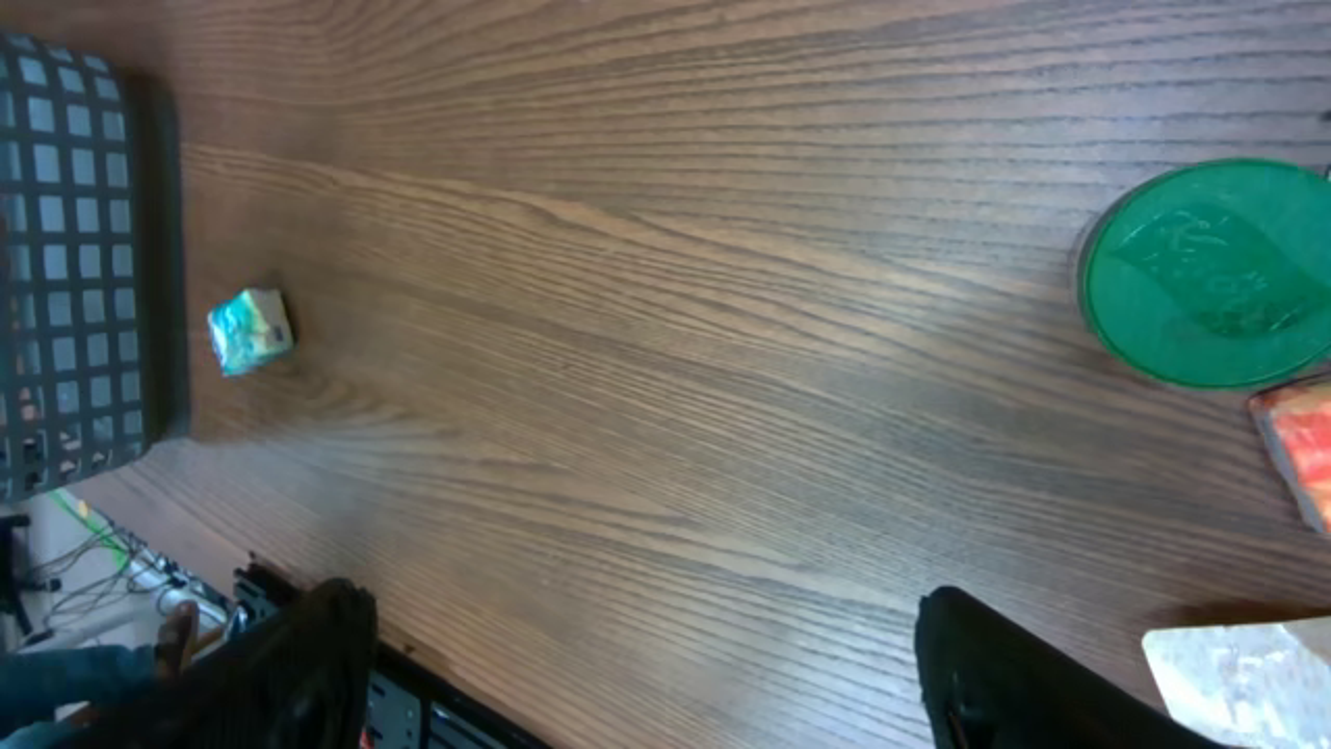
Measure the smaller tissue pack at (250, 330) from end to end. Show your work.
Actual span ≈ 5.5 cm
Edges: (239, 297), (261, 364)
Span in pixels = √((261 - 239)² + (364 - 297)²) = 71 px
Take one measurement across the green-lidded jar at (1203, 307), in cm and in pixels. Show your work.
Actual span ≈ 6.4 cm
Edges: (1203, 163), (1203, 388)
Span in pixels = 388 - 163 = 225 px
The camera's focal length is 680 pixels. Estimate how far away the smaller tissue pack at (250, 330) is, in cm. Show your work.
Distance from the camera = focal length · actual span / span in pixels = 680 · 5.5 / 71 = 52.7 cm
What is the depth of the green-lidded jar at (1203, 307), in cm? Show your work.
Distance from the camera = focal length · actual span / span in pixels = 680 · 6.4 / 225 = 19.3 cm
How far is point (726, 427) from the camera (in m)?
0.366
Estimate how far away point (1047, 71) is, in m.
0.272
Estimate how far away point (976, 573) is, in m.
0.313
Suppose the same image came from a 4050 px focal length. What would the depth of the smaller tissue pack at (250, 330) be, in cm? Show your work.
Distance from the camera = focal length · actual span / span in pixels = 4050 · 5.5 / 71 = 313.7 cm
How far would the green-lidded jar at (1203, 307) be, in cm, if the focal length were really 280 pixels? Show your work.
Distance from the camera = focal length · actual span / span in pixels = 280 · 6.4 / 225 = 8.0 cm
